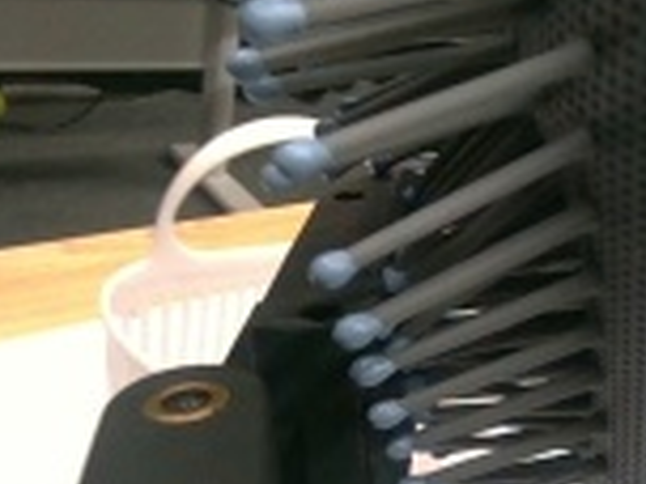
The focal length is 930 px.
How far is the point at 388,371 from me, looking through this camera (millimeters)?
84

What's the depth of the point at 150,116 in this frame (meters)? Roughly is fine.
2.24

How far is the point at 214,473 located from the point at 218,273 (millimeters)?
269

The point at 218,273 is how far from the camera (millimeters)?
340

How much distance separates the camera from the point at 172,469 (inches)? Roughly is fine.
3

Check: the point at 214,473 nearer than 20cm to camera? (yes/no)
yes

